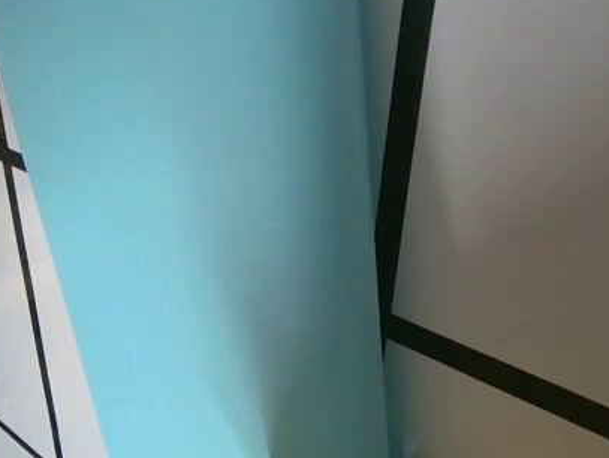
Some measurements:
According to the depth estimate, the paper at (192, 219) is 10 cm from the camera.
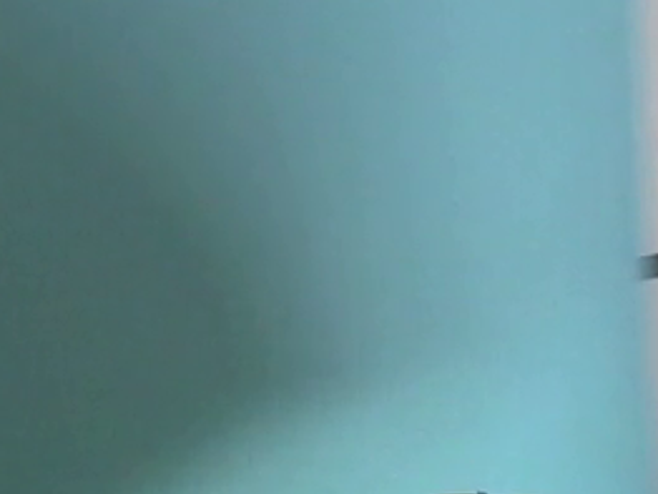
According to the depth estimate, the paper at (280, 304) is 12 cm from the camera.
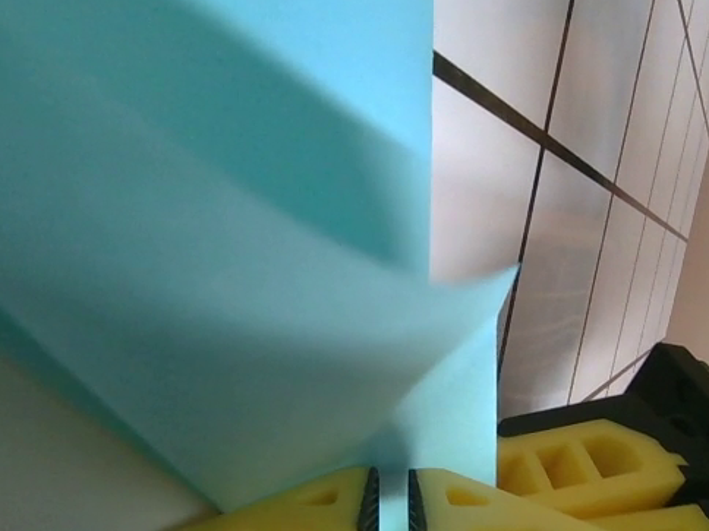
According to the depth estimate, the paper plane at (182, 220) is 6 cm from the camera.
